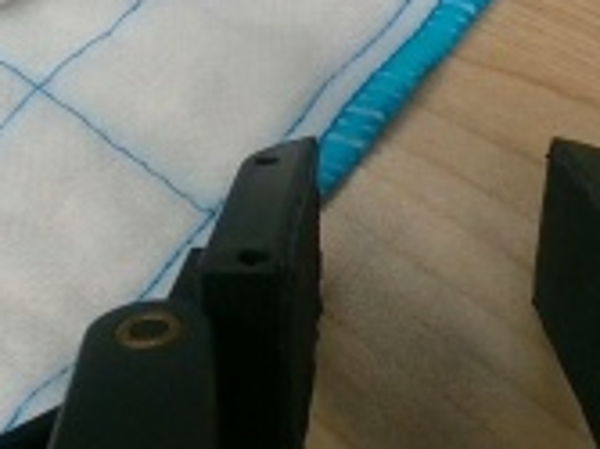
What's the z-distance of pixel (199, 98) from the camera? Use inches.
5.1
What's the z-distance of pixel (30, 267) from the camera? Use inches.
4.7
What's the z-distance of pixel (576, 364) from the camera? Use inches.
3.2
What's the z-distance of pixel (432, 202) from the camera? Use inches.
4.6
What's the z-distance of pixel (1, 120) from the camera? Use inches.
5.2
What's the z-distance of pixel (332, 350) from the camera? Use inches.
4.3
